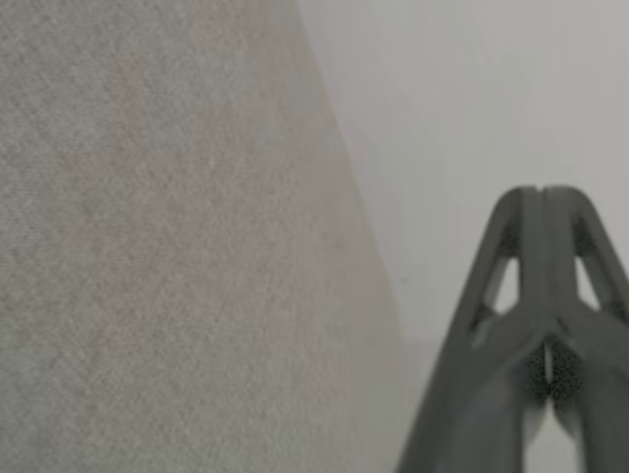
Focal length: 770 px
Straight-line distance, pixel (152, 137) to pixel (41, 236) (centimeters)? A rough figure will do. 6 cm
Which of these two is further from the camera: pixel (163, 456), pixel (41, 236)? Pixel (163, 456)
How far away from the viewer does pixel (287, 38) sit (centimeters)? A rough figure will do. 42 cm
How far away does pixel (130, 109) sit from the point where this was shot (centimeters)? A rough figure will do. 27 cm
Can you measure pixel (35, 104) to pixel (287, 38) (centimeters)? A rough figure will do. 20 cm
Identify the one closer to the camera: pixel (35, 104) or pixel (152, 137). Pixel (35, 104)
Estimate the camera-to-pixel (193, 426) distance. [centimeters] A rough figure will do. 30 cm
